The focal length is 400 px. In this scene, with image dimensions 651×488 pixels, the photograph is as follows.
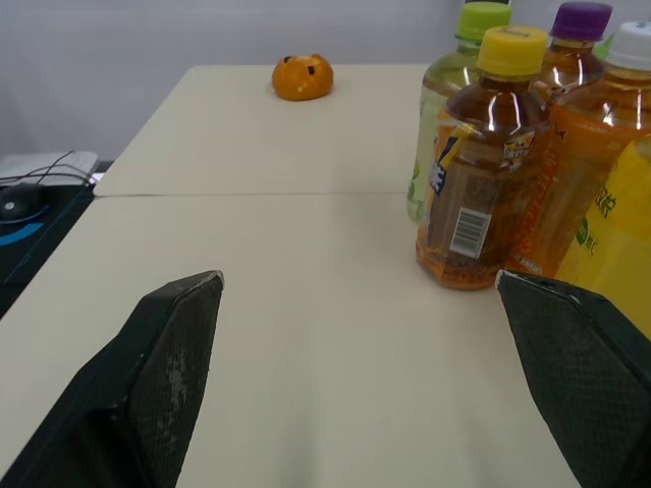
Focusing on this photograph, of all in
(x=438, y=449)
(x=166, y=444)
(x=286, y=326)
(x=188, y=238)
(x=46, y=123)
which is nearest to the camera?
(x=166, y=444)

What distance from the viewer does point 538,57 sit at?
187mm

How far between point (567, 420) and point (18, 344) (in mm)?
282

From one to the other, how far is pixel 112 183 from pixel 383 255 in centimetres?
27.1

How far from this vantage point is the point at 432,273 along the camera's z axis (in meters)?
0.273

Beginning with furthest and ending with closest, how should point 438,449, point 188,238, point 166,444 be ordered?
1. point 188,238
2. point 438,449
3. point 166,444

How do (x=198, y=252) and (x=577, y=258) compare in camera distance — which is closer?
(x=577, y=258)

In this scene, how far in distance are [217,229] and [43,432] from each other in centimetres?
27.6

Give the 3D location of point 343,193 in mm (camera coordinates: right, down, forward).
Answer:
(17, -46, 365)

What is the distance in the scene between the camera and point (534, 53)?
185 millimetres

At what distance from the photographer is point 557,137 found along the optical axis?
0.723ft

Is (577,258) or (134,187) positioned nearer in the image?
(577,258)

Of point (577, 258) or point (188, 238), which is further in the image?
point (188, 238)

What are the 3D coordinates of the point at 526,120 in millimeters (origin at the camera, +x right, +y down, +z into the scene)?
(100, -61, 198)

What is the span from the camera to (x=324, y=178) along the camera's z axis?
384 mm

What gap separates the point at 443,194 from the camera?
23.3 cm

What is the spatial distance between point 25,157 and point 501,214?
3.279 ft

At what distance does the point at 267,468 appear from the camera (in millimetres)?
179

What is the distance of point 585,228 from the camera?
201 millimetres

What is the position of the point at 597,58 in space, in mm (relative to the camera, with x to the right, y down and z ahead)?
(170, -116, 248)

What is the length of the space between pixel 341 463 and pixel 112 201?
30.4 cm

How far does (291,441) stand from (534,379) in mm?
137

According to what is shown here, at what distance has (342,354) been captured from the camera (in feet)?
0.754
